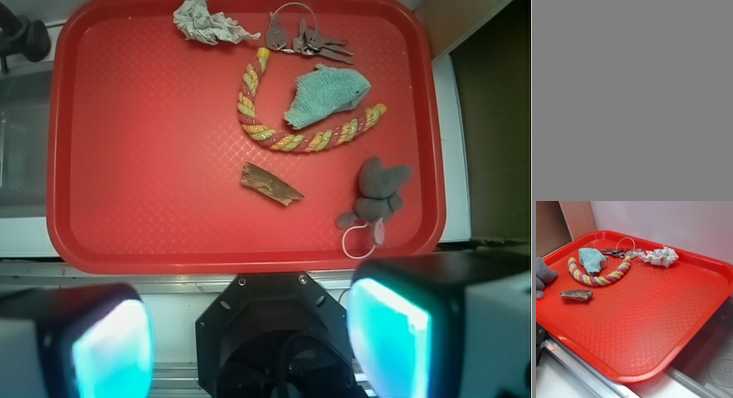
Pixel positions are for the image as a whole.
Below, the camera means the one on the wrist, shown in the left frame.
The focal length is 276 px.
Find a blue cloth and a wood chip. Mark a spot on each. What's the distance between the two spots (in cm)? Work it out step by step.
Blue cloth: pixel (324, 96), depth ≈ 26.7 cm
Wood chip: pixel (271, 184), depth ≈ 27.6 cm
Difference across the image ≈ 10.1 cm
Depth difference = 27.6 - 26.7 = 0.9 cm
Straight-line distance = √(difference across the image² + depth difference²) = √(10.1² + 0.9²) = 10.1 cm
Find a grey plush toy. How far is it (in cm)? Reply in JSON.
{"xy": [377, 192], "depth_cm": 26.0}
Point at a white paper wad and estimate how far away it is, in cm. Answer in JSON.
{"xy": [204, 23], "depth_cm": 27.0}
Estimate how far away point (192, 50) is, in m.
0.293
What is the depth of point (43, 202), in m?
0.288
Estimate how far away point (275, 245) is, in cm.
28.9
